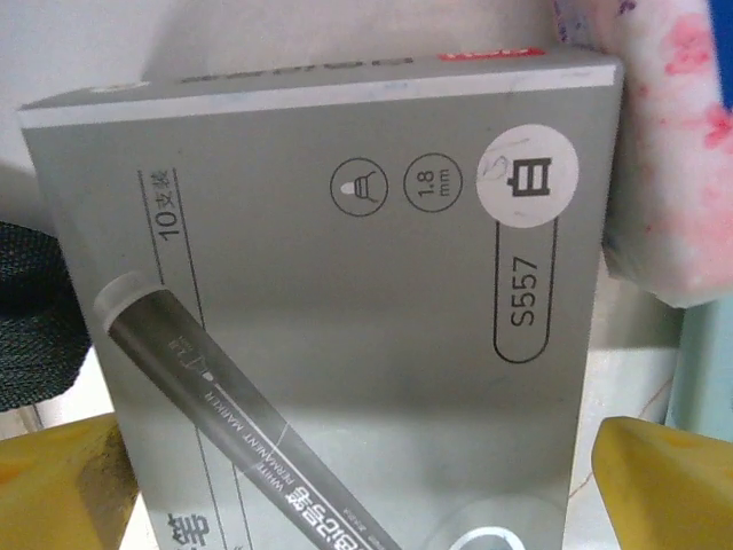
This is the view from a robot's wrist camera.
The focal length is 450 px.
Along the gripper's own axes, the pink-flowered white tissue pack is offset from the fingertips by 4.3 cm to the right, 4.8 cm up and 0.8 cm back.
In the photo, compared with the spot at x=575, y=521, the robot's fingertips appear higher.
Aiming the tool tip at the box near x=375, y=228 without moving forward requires 0.0 cm to the right and 4.9 cm up.
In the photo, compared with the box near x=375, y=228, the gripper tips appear lower.
